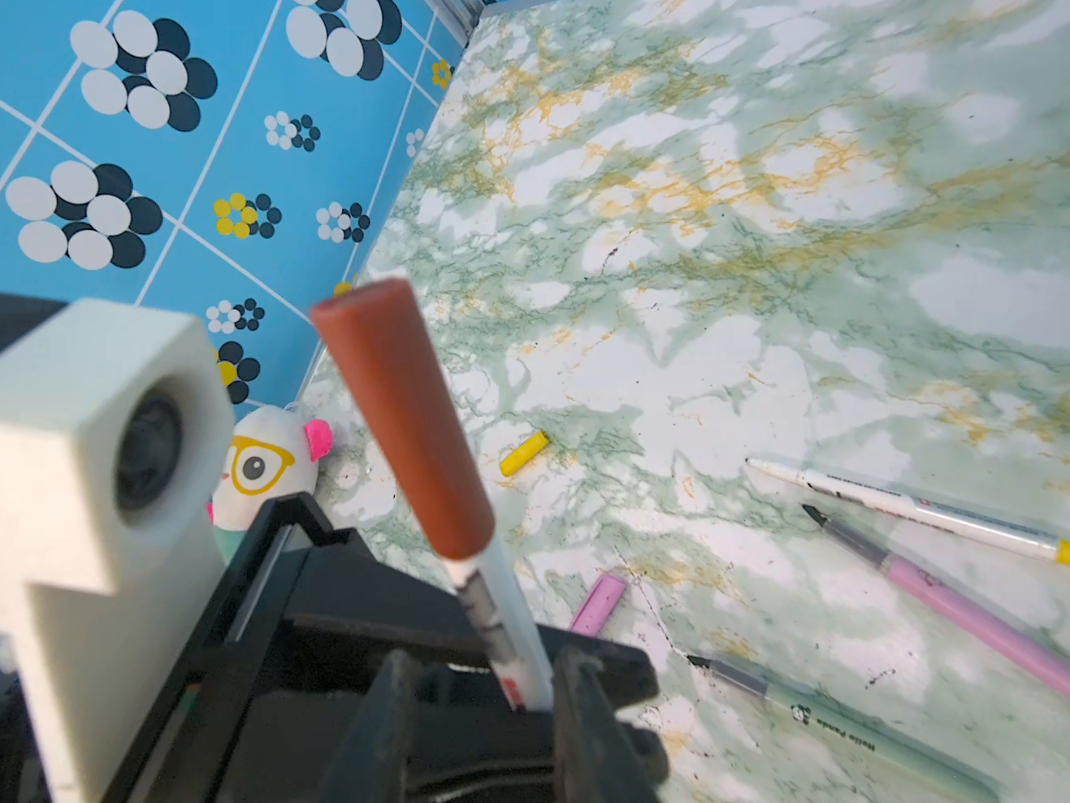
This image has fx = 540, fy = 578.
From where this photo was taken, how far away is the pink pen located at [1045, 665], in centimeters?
21.2 cm
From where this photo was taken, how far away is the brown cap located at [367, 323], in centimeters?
6.3 cm
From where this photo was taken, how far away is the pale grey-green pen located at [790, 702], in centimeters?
25.4 cm
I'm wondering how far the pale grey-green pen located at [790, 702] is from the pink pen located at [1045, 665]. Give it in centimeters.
9.4 cm
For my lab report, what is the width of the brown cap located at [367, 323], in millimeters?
11 mm
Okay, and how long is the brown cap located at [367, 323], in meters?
0.039 m
